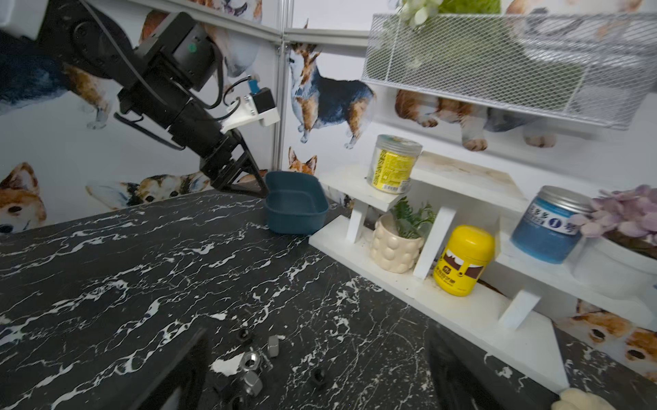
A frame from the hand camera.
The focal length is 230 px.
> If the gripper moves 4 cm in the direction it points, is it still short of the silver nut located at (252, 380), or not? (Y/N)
Y
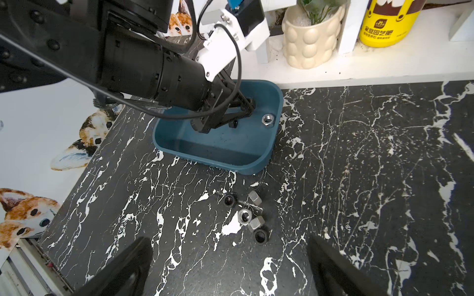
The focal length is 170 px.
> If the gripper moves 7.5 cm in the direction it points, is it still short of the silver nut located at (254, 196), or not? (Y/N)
Y
